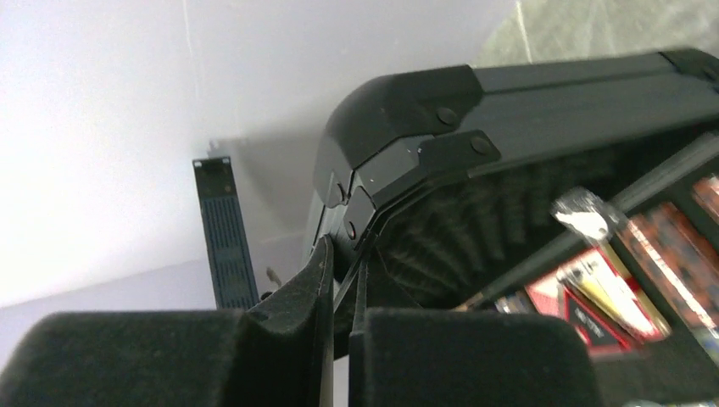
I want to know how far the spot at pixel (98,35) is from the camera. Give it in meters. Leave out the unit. 0.254
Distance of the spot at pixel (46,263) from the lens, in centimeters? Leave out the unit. 57.9
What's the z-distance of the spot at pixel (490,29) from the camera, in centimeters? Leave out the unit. 38.0
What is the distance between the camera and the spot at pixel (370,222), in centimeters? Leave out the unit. 12.0
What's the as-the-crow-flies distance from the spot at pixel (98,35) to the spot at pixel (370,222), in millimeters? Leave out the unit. 261
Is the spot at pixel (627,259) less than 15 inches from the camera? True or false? true
